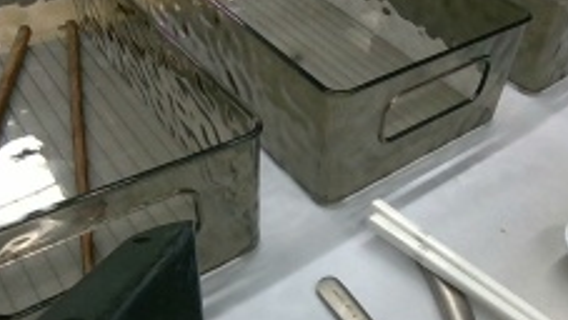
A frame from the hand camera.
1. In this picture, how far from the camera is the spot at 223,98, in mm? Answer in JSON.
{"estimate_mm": 251}
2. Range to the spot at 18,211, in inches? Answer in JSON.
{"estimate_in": 11.6}
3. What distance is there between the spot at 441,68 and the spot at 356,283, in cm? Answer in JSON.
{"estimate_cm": 12.0}
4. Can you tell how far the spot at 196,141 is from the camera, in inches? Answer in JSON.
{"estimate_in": 12.0}
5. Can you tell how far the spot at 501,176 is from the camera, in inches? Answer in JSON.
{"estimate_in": 12.6}
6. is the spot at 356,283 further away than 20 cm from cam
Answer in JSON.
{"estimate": true}
